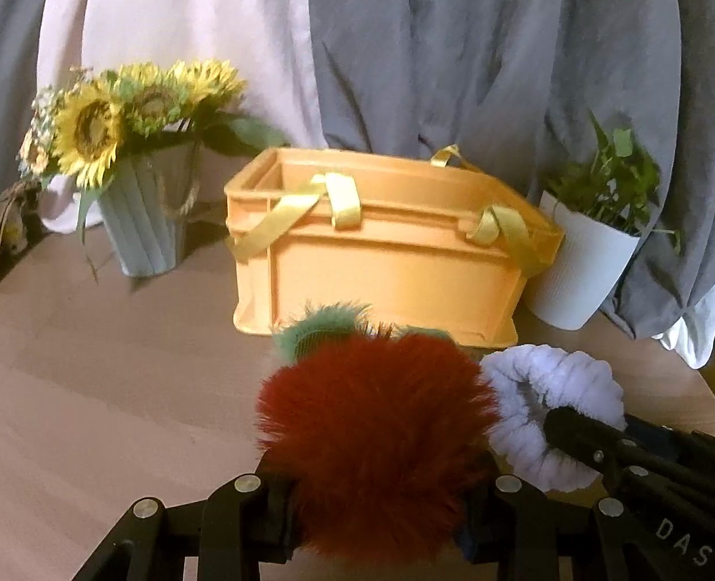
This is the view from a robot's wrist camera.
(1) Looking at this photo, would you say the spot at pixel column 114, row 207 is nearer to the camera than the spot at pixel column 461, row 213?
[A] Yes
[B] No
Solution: [B]
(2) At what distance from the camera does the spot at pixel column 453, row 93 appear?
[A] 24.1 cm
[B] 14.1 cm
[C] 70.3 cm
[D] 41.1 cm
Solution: [D]
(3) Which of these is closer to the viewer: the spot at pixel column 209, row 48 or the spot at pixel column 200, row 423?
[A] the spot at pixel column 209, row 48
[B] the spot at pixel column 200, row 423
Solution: [B]
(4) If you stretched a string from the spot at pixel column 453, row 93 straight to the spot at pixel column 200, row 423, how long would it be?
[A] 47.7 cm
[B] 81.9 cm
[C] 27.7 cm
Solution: [A]
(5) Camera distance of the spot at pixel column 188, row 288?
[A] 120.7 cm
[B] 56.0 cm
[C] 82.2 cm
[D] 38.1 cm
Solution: [D]
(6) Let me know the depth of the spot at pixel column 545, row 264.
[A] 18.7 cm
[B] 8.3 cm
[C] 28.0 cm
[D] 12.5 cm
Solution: [C]
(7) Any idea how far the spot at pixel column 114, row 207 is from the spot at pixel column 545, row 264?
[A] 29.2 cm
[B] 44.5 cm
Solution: [B]
